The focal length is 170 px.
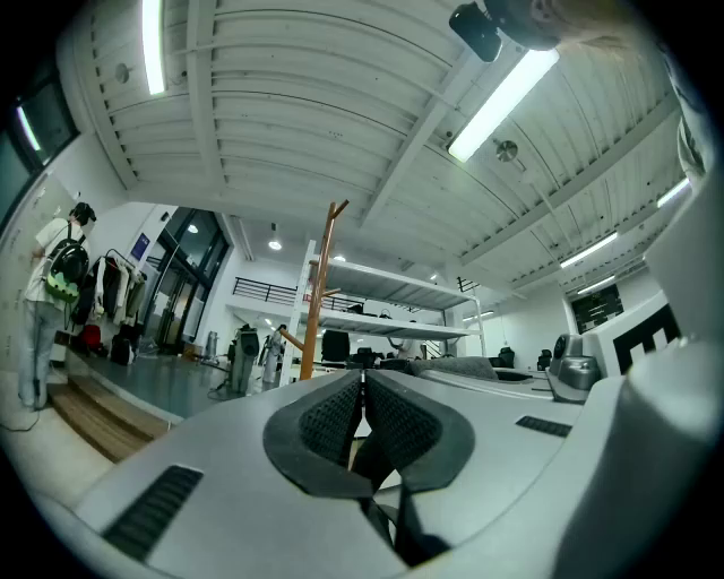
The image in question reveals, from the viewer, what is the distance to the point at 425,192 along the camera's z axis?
1.80 metres

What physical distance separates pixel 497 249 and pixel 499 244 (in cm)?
26.7

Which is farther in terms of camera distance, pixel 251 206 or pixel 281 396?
pixel 251 206

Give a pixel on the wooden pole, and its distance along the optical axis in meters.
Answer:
[319,295], 0.510 meters

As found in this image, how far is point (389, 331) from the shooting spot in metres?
1.66

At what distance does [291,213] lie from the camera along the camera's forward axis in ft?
6.27

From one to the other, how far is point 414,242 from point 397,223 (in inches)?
19.62

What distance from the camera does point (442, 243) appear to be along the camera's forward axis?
2610 mm

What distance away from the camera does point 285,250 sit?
6.15m

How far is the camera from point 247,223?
4.80 meters

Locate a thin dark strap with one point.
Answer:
(379, 458)

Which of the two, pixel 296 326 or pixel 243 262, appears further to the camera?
pixel 243 262

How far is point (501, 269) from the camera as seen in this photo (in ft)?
10.03

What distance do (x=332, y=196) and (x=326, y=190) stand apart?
0.341 feet

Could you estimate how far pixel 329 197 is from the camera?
193.9 cm

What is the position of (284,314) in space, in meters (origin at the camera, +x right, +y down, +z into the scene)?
(-2.899, 0.993, 6.001)

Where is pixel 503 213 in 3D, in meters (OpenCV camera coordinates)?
(1.942, -1.035, 1.837)

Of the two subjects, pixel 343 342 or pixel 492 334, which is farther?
pixel 492 334

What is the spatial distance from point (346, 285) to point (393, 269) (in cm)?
389.5
